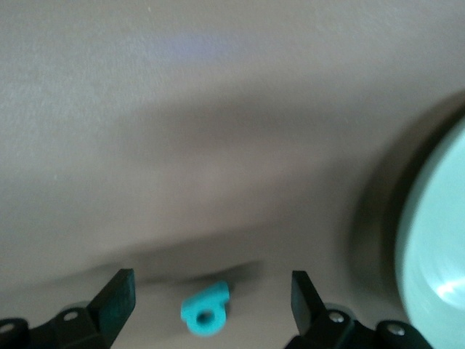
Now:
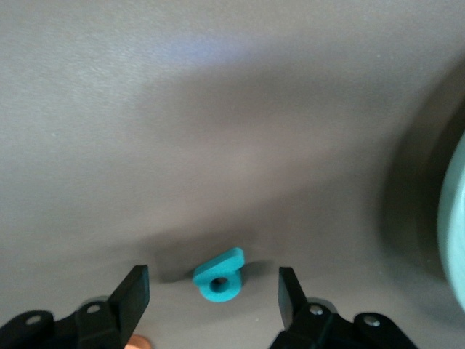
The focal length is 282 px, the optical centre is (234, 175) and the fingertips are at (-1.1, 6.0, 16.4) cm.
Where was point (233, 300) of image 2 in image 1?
[218, 334]
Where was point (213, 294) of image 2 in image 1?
[198, 328]
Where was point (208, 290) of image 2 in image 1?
[194, 323]
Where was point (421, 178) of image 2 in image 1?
[385, 206]
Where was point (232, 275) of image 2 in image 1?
[217, 308]
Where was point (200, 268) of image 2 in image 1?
[186, 301]
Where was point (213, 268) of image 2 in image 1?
[199, 301]
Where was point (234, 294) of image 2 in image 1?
[218, 328]
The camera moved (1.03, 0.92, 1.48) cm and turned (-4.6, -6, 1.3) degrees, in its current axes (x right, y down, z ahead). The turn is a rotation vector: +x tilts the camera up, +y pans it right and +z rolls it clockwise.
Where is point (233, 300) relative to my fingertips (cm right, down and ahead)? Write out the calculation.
In image 1: (218, 334)
Lens distortion: small, but there's too little parallax to triangulate reliably
Depth by eye ~ 17.1 cm
Right of the camera = (x - centre x) * depth / focal length = (233 - 234) * 17.1 / 282 = -0.1 cm
Down from the camera = (y - centre y) * depth / focal length = (300 - 175) * 17.1 / 282 = 7.6 cm
Offset = (right, down, depth) - fingertips = (-0.1, 7.6, 17.1) - (-1.1, 6.0, 16.4) = (1.0, 1.6, 0.7) cm
Between the fingers? maybe
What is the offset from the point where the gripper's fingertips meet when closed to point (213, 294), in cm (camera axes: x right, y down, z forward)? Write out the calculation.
In image 1: (198, 328)
Lens distortion: small
With the camera's turn undone = (198, 328) rotated by (4.6, 6, -1.3) degrees = (232, 299)
Shift in x = 232 - 213 = 19 px
Pixels from centre = 232 - 234 = -2 px
Depth = (focal length * move right - pixels from centre * move ahead) / shift = (282 * 1.03 - (-2) * 1.48) / 19 = (290.46 - (-2.96)) / 19 = 293.42 / 19 = 15.4 cm
Right of the camera = (x - centre x) * depth / focal length = (213 - 234) * 15.4 / 282 = -1.1 cm
Down from the camera = (y - centre y) * depth / focal length = (294 - 175) * 15.4 / 282 = 6.5 cm
Offset = (right, down, depth) - fingertips = (-1.1, 6.5, 15.4) - (-1.1, 6.0, 16.4) = (0.0, 0.5, -1.0) cm
Between the fingers? yes
